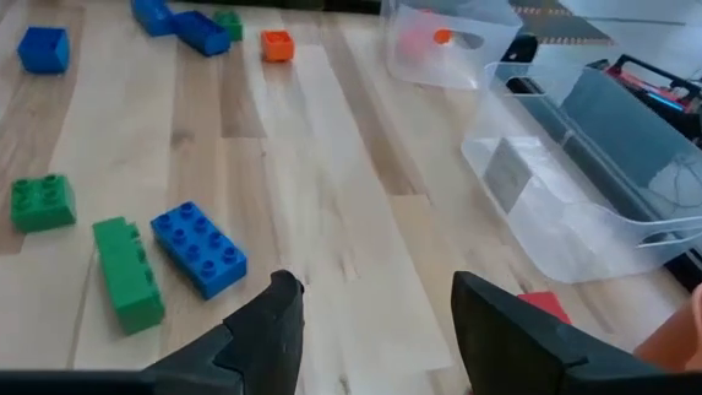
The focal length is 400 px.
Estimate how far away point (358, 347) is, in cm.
24.8
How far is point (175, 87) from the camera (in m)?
0.397
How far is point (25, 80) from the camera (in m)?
0.368
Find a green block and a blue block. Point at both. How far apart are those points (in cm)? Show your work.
Green block: at (42, 196), depth ≈ 26.1 cm
Blue block: at (205, 255), depth ≈ 25.1 cm
Offset across the image ≈ 11.9 cm
Depth offset = 26.1 - 25.1 = 1.0 cm
Straight-line distance = √(offset across the image² + depth offset²) = √(11.9² + 1.0²) = 11.9 cm
